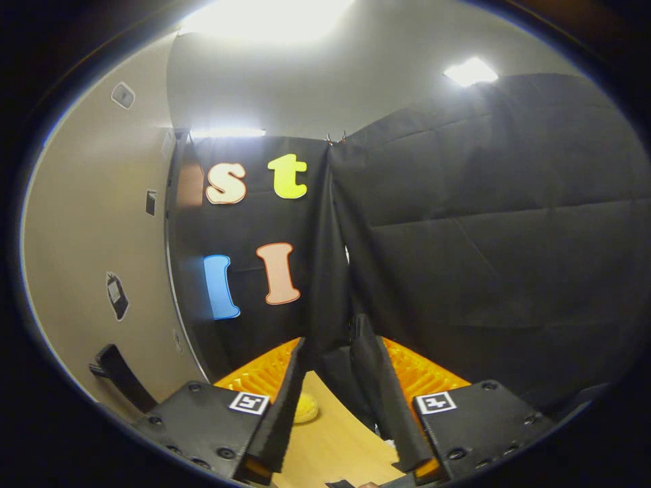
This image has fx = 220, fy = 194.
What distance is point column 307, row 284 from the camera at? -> 98.4 cm
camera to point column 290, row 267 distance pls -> 95.2 cm
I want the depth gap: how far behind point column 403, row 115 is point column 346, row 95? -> 22.9 cm
